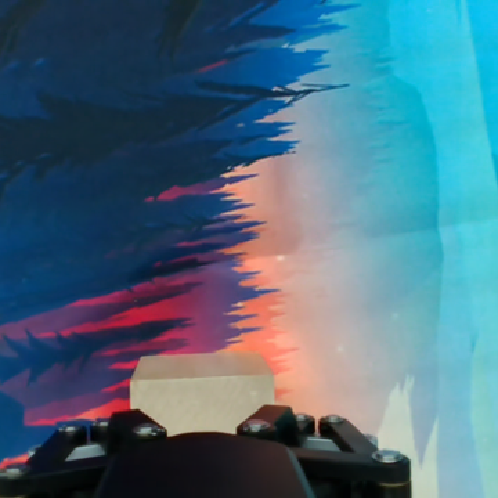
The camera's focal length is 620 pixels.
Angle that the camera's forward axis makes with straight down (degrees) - 7°
